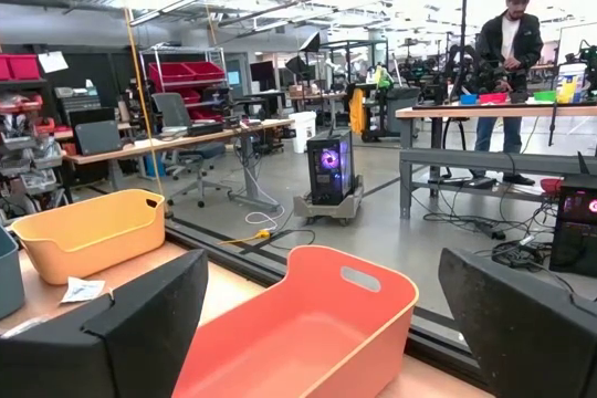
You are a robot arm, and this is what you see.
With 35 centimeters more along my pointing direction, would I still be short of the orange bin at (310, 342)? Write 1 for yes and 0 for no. 0
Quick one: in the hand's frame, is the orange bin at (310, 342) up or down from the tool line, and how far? 19.5 centimeters down
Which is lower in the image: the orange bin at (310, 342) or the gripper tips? the orange bin at (310, 342)
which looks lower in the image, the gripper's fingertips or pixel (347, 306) pixel (347, 306)
